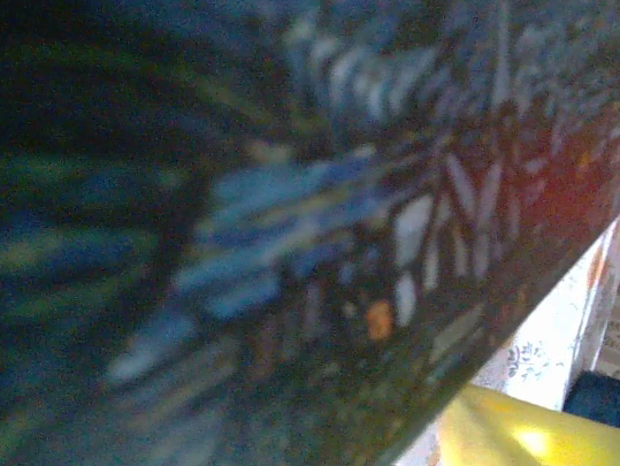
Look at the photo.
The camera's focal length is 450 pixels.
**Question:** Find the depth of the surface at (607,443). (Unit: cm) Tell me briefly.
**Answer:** Relative to the camera, the surface at (607,443) sits at a depth of 6.7 cm.

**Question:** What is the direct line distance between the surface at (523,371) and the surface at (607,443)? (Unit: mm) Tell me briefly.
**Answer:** Going straight from the surface at (523,371) to the surface at (607,443) covers 276 mm.

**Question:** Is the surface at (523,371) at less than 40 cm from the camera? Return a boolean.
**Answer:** true

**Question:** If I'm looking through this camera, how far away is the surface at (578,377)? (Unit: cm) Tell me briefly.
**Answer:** The distance between the lens and the surface at (578,377) is 44.2 cm.

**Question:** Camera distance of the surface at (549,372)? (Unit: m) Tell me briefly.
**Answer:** From the viewpoint of this photo, the surface at (549,372) is 0.364 m away.

